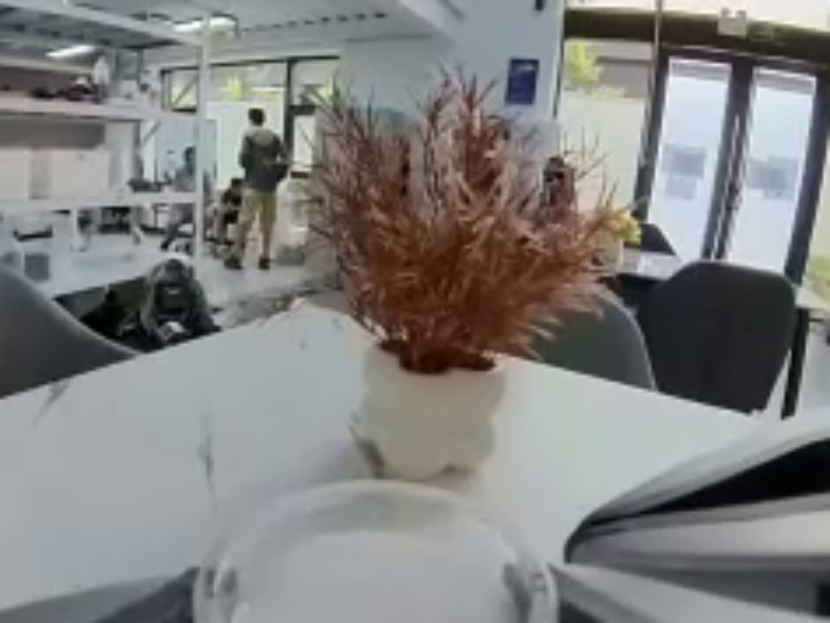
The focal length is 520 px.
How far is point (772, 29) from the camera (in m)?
3.29
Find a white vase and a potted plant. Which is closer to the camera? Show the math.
White vase: pixel (425, 428), depth ≈ 36.5 cm
Potted plant: pixel (457, 236), depth ≈ 30.6 cm
Compare the depths: 30.6 < 36.5
Closer to the camera: potted plant
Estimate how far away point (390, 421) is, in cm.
37.5
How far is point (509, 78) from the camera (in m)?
4.28
